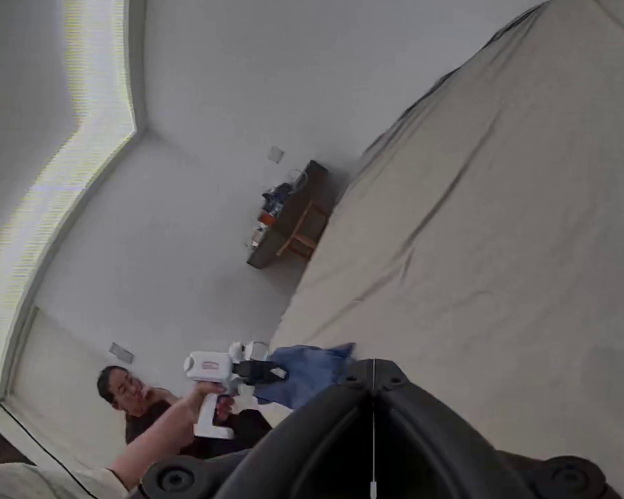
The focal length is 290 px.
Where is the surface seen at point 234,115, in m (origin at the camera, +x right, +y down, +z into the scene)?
(-0.592, -0.943, 1.880)

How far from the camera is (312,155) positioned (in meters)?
1.928

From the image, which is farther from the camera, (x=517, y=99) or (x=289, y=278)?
(x=289, y=278)

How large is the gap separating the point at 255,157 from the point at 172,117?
882mm

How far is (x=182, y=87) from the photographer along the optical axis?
5.970 feet

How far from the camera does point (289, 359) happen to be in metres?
0.671

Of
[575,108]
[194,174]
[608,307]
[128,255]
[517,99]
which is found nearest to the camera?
[608,307]

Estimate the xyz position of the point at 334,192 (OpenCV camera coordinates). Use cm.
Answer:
(16.8, -43.8, 215.9)

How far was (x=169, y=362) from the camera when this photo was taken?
208.4cm

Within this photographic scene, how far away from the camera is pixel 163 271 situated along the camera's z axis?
7.502 feet

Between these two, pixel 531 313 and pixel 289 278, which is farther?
pixel 289 278

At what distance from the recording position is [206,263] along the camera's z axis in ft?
7.956

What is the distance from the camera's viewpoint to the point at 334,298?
865mm

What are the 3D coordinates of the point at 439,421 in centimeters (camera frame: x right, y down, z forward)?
(3.3, 4.8, 6.4)

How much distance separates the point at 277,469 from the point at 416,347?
0.434 metres

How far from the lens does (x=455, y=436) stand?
0.056 metres

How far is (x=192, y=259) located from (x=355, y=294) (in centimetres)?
201.7

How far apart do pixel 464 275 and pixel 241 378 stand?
550 millimetres

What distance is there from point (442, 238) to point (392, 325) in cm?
20.0

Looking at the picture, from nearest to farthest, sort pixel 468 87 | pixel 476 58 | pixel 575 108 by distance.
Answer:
pixel 575 108 < pixel 468 87 < pixel 476 58

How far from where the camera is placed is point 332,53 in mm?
1218

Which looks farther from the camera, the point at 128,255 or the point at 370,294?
the point at 128,255

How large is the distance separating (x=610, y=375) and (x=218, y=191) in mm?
2777
